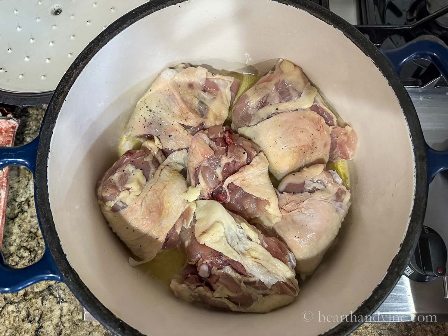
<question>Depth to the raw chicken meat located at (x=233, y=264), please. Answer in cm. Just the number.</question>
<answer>39.3</answer>
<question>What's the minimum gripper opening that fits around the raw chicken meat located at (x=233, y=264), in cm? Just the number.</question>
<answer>7.8</answer>
